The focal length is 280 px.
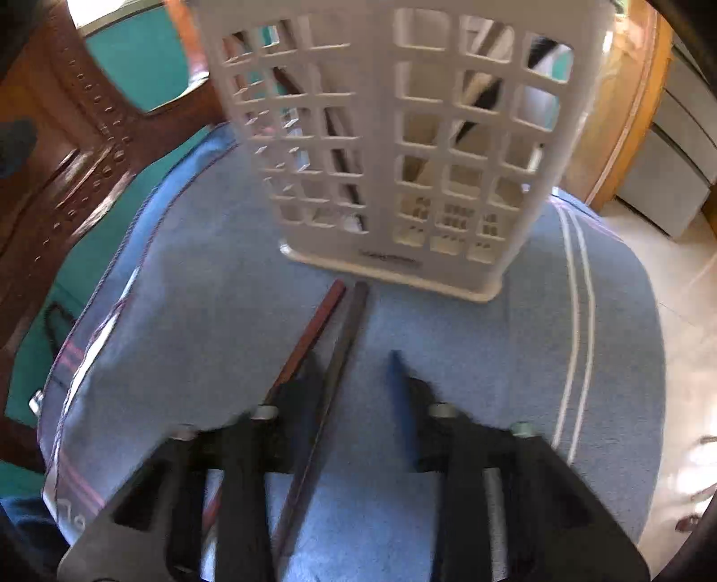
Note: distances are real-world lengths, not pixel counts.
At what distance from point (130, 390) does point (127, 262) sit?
0.10 metres

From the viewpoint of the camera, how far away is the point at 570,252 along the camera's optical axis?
0.14 meters

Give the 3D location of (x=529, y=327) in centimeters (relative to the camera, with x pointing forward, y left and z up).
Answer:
(12.7, -9.4, -2.0)

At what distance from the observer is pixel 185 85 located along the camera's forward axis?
15.7cm

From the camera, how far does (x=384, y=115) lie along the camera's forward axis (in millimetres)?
74

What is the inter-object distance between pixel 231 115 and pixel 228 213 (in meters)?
0.11

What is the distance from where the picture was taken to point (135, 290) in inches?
5.78

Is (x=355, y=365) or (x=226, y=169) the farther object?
(x=226, y=169)

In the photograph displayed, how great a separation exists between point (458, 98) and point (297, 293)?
0.12 meters

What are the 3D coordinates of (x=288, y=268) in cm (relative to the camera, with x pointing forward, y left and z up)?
(16.1, 4.0, 1.3)

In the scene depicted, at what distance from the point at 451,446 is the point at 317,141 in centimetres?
10.9

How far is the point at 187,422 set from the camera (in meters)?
0.11

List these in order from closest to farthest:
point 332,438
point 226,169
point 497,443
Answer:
point 497,443 → point 332,438 → point 226,169

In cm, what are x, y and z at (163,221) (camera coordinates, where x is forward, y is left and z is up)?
(16.4, 14.1, 5.1)

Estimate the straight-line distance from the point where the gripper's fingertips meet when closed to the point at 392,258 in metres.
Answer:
0.06

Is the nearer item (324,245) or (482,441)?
(482,441)

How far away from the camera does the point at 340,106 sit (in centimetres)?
7.6

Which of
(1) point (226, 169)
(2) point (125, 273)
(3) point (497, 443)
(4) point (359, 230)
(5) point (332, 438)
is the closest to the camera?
(3) point (497, 443)

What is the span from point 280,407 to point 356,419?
0.132 ft

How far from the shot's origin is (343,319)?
0.14 metres

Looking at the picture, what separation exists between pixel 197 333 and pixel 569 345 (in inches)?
8.25

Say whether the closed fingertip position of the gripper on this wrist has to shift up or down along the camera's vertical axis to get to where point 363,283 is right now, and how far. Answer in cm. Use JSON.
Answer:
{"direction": "up", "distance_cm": 4.0}

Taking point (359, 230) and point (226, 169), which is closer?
point (359, 230)

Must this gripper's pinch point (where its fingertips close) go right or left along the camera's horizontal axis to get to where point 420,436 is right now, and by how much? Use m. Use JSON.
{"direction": "right", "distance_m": 0.018}

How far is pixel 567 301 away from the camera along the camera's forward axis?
0.13m

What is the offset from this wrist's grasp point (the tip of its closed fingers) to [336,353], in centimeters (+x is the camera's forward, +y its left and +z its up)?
(0.0, 1.0, 0.7)

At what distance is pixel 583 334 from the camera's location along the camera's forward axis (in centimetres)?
11.6
